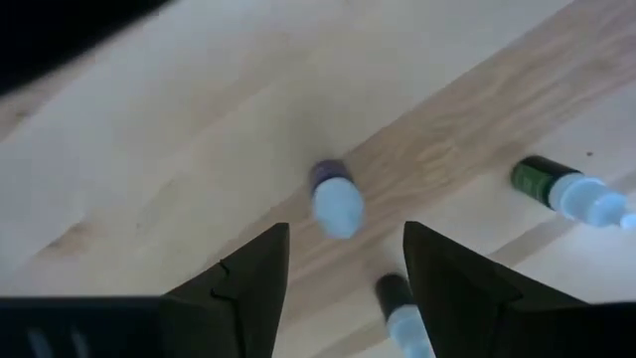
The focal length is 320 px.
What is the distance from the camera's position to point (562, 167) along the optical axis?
0.442 feet

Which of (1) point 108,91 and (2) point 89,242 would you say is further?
(2) point 89,242

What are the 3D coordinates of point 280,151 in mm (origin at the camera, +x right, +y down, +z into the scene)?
(-17, -13, 139)

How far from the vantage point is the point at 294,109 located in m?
0.13

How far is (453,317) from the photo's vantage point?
0.07 m

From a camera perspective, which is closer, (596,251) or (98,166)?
(98,166)

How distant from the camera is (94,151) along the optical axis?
133 mm

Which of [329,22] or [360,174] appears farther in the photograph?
[360,174]

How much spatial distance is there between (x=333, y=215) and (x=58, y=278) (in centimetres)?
14.2

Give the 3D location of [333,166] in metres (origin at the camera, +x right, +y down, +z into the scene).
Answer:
(0.006, -0.007, 0.143)

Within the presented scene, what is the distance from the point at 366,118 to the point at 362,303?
10.0cm

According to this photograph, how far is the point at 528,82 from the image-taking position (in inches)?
5.39

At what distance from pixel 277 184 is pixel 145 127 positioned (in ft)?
0.19

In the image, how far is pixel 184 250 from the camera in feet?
0.50

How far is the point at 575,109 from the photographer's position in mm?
143

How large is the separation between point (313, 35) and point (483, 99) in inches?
3.05

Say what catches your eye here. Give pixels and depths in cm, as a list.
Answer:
- small food coloring bottle (336, 199): 11.3 cm

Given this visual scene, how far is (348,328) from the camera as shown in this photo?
180mm
